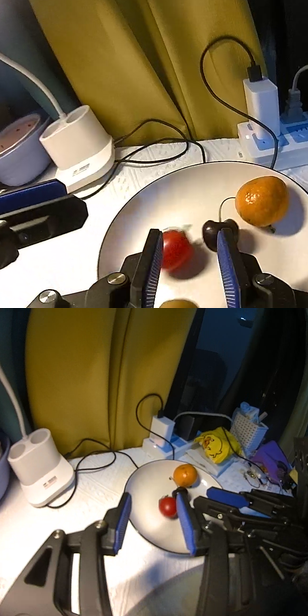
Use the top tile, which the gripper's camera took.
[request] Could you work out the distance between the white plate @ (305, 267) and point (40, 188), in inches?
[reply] around 7.5 inches
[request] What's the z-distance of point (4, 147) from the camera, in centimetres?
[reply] around 35.4 centimetres
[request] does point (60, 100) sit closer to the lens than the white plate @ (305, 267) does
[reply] no
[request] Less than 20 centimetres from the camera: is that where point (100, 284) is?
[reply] yes
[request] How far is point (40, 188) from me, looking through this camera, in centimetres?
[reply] around 14.3 centimetres
